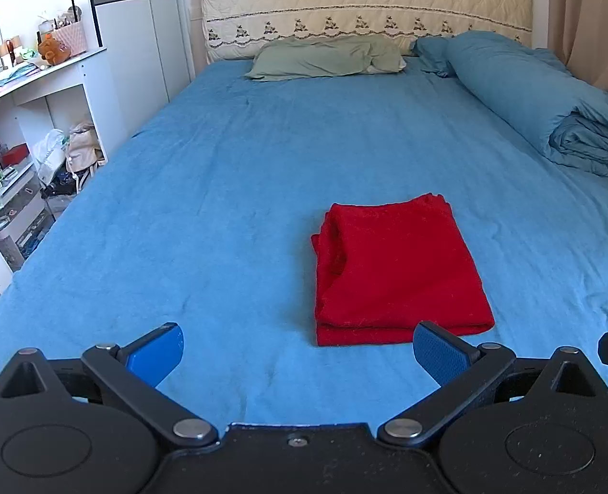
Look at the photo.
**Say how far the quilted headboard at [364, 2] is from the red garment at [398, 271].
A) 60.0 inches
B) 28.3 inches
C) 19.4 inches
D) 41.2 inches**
A

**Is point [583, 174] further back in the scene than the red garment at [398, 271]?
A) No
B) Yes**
B

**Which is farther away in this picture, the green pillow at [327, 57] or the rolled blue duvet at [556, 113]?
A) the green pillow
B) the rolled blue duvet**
A

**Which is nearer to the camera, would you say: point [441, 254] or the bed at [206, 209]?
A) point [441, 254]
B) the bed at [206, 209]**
A

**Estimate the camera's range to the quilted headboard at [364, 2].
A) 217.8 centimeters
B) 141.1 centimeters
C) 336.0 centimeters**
B

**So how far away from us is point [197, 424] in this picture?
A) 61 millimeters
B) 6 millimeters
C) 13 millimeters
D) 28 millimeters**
A

